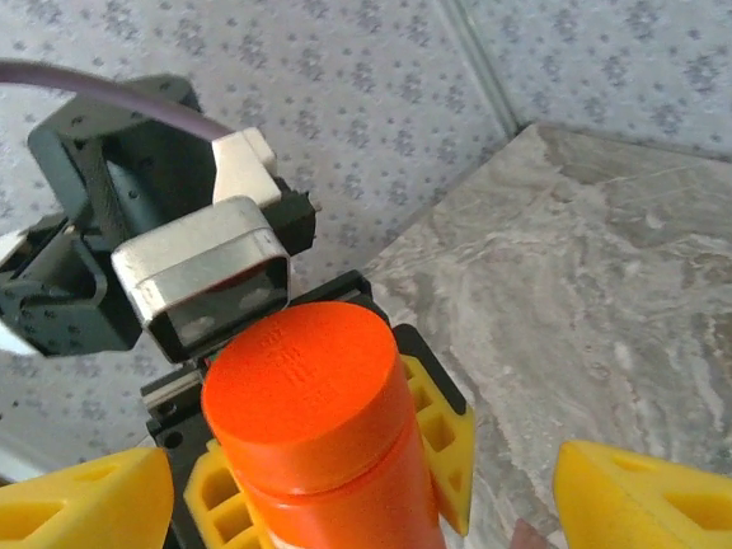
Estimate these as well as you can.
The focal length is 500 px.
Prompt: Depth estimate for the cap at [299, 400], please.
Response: The camera is separated from the cap at [299, 400] by 108 mm.

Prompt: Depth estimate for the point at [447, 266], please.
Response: The camera is separated from the point at [447, 266] by 712 mm.

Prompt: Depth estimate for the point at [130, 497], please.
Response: The camera is separated from the point at [130, 497] by 78 mm.

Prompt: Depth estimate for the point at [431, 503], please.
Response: The camera is separated from the point at [431, 503] by 145 mm.

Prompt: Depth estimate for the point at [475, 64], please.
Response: The camera is separated from the point at [475, 64] by 839 mm.

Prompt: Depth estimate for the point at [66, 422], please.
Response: The camera is separated from the point at [66, 422] by 813 mm.

